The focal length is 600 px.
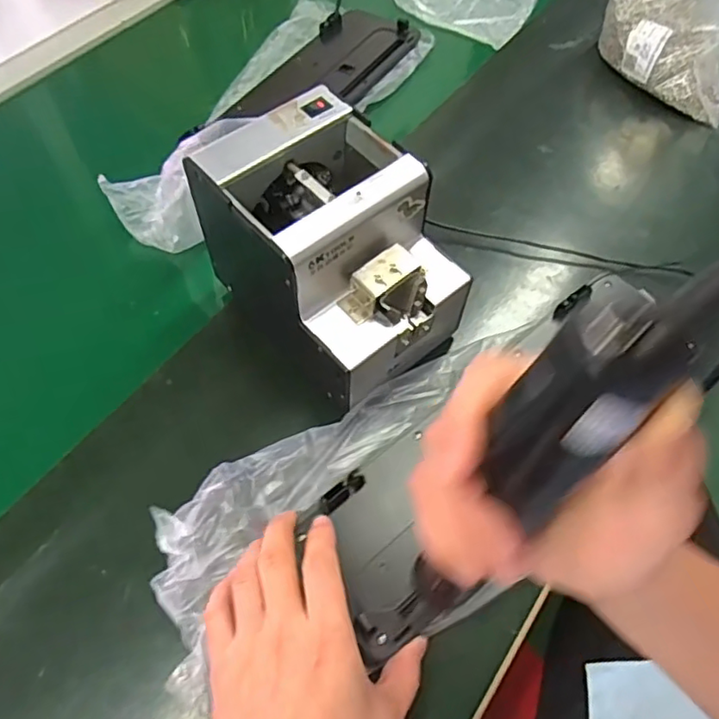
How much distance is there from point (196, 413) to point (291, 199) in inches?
7.26

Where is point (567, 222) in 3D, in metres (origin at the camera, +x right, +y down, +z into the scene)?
(0.203, -0.133, 0.585)

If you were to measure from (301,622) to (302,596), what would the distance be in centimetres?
1.8

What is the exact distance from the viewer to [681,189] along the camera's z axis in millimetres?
615

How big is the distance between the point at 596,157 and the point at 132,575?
60.0 cm

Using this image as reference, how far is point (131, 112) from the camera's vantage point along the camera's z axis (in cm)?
120.8

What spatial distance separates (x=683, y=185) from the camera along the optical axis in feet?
2.025

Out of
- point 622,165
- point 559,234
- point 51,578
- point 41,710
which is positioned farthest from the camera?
point 622,165

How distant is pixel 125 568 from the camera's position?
0.414m

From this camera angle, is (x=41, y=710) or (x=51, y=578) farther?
(x=51, y=578)

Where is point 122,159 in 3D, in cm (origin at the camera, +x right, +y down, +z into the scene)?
(-48.4, -40.8, 122.6)

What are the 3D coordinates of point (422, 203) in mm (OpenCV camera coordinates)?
(45, -113, 432)

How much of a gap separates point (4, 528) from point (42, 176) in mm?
927

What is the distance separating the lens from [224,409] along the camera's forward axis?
480 millimetres

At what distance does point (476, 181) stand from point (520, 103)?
0.149m

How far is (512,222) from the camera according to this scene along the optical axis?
22.81 inches

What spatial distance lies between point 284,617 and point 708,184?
584 millimetres

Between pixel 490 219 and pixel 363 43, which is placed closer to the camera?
pixel 490 219

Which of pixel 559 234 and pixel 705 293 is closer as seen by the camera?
pixel 705 293

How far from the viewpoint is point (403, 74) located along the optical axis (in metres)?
0.694

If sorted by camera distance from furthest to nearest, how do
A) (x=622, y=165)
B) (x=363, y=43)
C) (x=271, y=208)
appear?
(x=363, y=43), (x=622, y=165), (x=271, y=208)

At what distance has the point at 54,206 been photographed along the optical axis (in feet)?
3.862

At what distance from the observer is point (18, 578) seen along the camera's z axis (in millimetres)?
404
